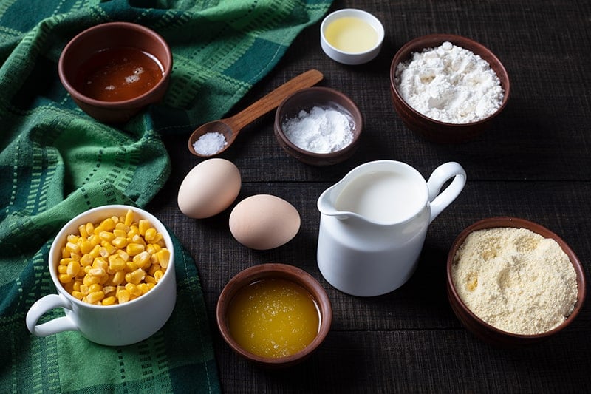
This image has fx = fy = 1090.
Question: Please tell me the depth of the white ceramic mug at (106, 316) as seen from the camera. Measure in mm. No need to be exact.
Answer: About 819 mm.

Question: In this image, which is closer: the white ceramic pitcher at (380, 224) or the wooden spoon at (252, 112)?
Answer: The white ceramic pitcher.

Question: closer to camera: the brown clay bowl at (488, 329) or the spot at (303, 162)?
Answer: The brown clay bowl at (488, 329).

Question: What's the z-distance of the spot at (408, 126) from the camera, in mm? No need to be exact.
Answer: About 996 mm.

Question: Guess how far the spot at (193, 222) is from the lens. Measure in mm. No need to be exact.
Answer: About 943 mm.

